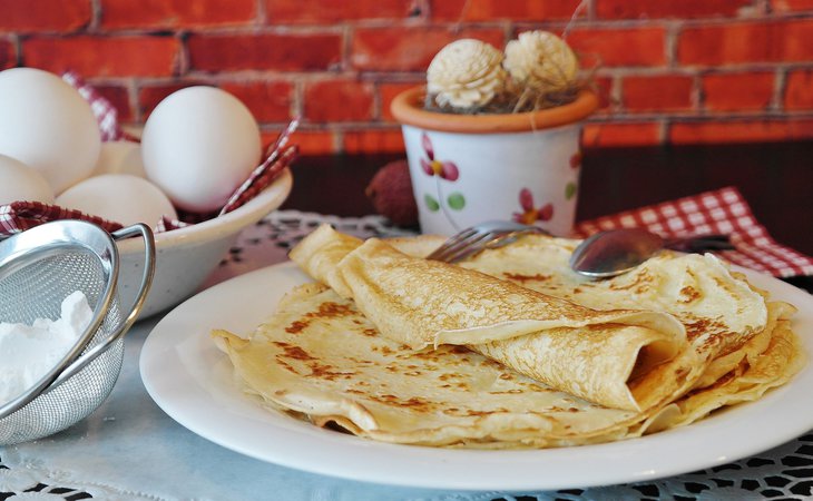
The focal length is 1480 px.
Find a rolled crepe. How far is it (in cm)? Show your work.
Location: (508, 322)
Opposite edges: (291, 255), (695, 379)
Apparent span = sqrt((695 - 291)^2 + (379 - 255)^2) = 423 px
True span: about 15.3 cm
Distance = focal length * true span / apparent span = 1480 * 15.3 / 423 = 53.5 cm
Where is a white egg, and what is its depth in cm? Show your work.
Location: (199, 147)
Opposite edges: (183, 208), (216, 88)
Apparent span = sqrt((216 - 183)^2 + (208 - 88)^2) = 124 px
True span: about 5.7 cm
Distance = focal length * true span / apparent span = 1480 * 5.7 / 124 = 68.0 cm
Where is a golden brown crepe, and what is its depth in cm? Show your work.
Location: (485, 390)
Opposite edges: (222, 345), (796, 345)
Apparent span = 796 - 222 = 574 px
True span: about 21.0 cm
Distance = focal length * true span / apparent span = 1480 * 21.0 / 574 = 54.1 cm
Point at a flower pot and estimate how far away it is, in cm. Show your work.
Location: (495, 165)
Opposite edges: (408, 158), (579, 167)
Apparent span = sqrt((579 - 408)^2 + (167 - 158)^2) = 171 px
True span: about 8.3 cm
Distance = focal length * true span / apparent span = 1480 * 8.3 / 171 = 71.8 cm
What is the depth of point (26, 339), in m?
0.537
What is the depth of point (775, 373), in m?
0.525
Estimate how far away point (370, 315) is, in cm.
58.4
